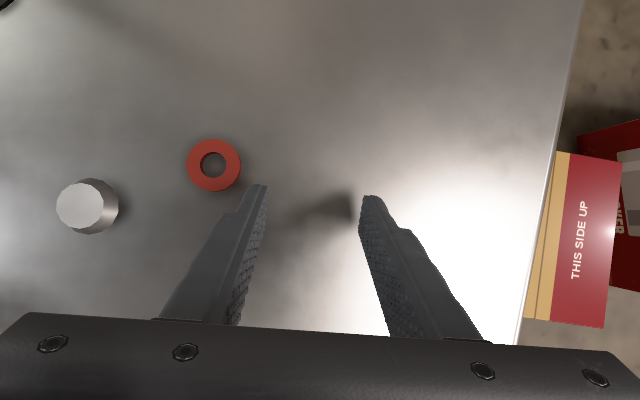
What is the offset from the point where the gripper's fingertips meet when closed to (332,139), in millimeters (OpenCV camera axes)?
(12, -45, 23)

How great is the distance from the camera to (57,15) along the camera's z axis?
22.2 centimetres

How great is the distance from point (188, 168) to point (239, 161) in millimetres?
31

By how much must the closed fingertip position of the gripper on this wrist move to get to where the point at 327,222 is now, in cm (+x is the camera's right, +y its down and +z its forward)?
(0.8, 0.9, 2.0)

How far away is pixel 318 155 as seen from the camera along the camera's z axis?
0.230 meters

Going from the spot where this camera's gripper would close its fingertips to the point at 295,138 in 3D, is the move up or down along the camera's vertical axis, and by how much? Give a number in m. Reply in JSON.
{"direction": "up", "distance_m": 0.045}

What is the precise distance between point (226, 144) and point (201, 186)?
0.030 m

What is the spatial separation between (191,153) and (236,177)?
31 millimetres

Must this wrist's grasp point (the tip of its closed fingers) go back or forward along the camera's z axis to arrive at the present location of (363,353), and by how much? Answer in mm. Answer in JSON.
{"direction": "back", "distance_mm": 136}

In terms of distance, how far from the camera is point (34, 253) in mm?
215

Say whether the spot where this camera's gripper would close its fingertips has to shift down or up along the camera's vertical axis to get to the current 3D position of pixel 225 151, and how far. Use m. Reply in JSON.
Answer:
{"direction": "up", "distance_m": 0.035}

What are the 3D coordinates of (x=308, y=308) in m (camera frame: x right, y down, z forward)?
(-0.007, 0.069, 0.225)

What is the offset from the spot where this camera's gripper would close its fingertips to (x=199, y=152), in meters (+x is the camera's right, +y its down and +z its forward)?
(-0.070, -0.035, 0.010)

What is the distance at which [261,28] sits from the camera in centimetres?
23.0

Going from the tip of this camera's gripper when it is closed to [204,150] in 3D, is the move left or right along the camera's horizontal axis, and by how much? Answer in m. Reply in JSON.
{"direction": "left", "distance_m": 0.067}

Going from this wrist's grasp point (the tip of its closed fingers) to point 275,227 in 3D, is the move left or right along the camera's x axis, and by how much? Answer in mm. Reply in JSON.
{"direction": "left", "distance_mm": 25}

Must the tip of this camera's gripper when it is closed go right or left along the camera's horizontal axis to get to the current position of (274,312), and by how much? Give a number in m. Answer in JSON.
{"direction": "left", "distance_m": 0.025}

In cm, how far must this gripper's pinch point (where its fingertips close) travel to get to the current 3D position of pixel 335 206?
2.5

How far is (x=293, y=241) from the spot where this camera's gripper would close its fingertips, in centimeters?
3.1

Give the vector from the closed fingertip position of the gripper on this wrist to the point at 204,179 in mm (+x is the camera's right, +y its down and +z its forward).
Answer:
(-67, -18, 9)
